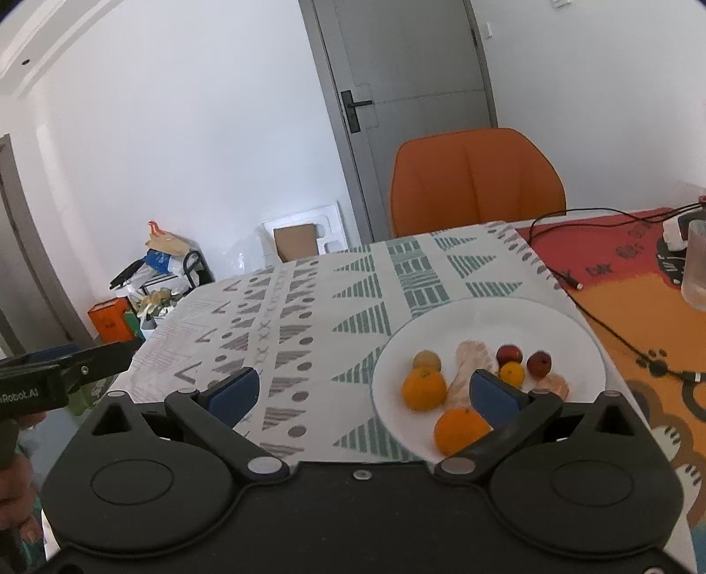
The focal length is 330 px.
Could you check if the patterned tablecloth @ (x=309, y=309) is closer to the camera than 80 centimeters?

Yes

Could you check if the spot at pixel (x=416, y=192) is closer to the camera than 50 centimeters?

No

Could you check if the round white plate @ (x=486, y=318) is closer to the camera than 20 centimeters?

No

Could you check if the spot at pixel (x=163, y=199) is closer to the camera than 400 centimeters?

Yes

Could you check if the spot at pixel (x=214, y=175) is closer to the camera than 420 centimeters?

Yes

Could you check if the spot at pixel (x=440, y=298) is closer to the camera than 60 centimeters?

Yes

